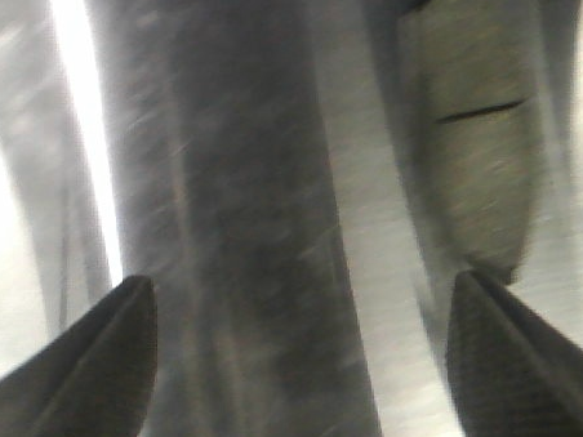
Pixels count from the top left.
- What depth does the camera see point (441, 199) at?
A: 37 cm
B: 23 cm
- B
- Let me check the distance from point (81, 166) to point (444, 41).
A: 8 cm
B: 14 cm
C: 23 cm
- B
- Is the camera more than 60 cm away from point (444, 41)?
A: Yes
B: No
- B
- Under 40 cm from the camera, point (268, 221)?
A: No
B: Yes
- B
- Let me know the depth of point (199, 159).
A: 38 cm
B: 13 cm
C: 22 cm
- C
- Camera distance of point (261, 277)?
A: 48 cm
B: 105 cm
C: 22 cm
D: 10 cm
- C
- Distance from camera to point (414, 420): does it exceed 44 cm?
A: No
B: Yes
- A
